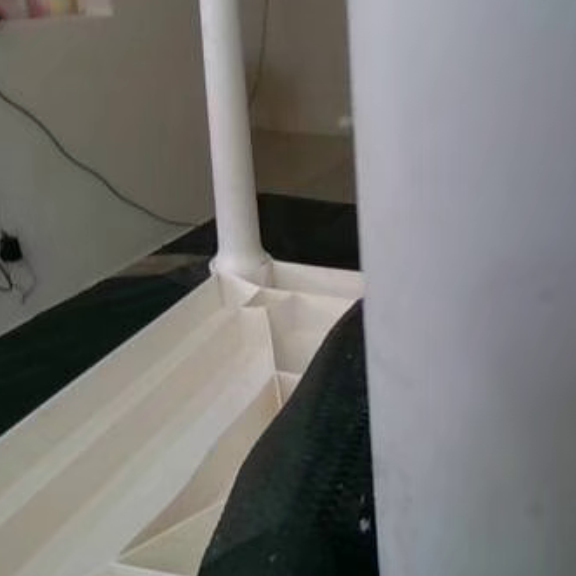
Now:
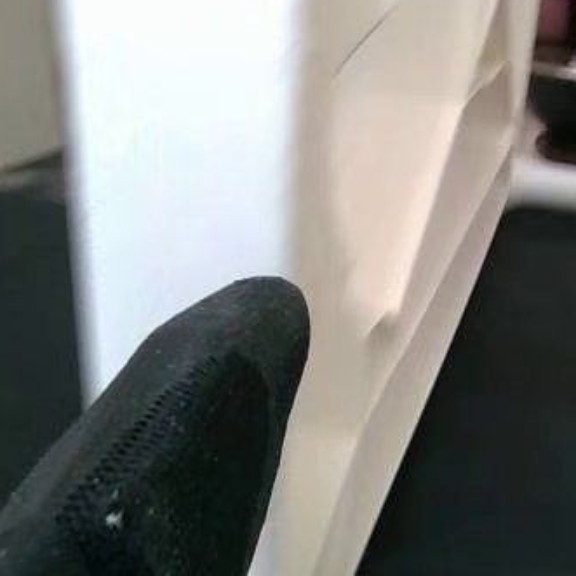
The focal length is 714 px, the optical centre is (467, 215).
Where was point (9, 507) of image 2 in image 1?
on the gripper
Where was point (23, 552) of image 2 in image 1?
on the gripper
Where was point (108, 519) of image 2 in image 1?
on the gripper
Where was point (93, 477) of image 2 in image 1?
on the gripper
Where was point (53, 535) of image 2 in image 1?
on the gripper
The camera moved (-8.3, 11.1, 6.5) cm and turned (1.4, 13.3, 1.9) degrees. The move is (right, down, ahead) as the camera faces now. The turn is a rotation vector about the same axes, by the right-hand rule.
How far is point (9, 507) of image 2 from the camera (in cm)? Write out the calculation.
Match in image 1: it moves with the camera, so can't triangulate
Depth ≈ 5.8 cm
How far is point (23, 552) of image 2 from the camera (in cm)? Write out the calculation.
Match in image 1: it moves with the camera, so can't triangulate
Depth ≈ 5.5 cm
